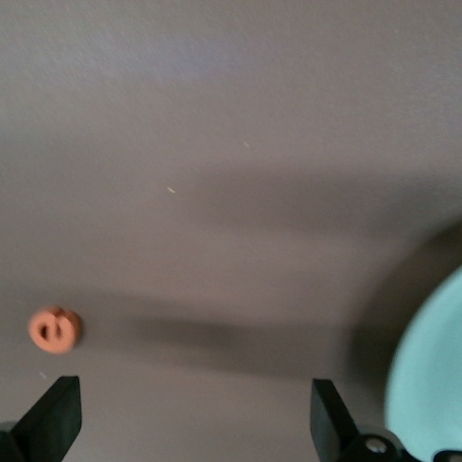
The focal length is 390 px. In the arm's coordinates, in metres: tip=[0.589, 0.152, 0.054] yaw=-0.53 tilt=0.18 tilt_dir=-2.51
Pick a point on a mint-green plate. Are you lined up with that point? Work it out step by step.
Mint-green plate: at (444, 405)
Where the gripper would land: (211, 323)
Offset right in the image ≈ 0.130 m
Offset up in the image ≈ -0.046 m
Image right, in the arm's axes = (cos(yaw), sin(yaw)) = (cos(-0.53), sin(-0.53)) = (0.863, -0.506)
Image up, in the arm's axes = (-sin(yaw), cos(yaw)) = (0.506, 0.863)
Move = offset right × image right + offset up × image up = 0.130 × (0.863, -0.506) + (-0.046) × (0.506, 0.863) = (0.089, -0.105) m
Target = tip + move = (0.589, 0.152) + (0.089, -0.105) = (0.678, 0.047) m
Distance to move = √(0.089² + (-0.105)²) = 0.138 m
Lined up (within 0.02 m)? 0.138 ≥ 0.02, so no
